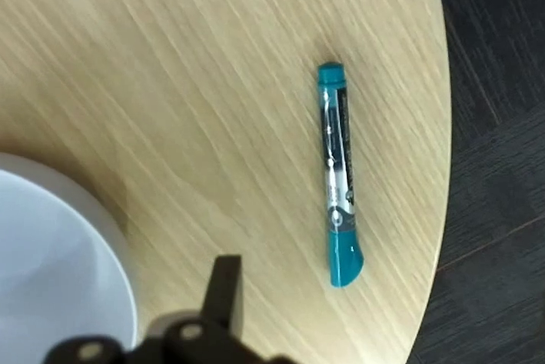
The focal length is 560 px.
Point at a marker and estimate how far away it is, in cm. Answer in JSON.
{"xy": [331, 81], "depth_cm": 29.8}
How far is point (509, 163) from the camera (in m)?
1.073
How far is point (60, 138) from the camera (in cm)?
32.4
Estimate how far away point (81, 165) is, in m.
0.331
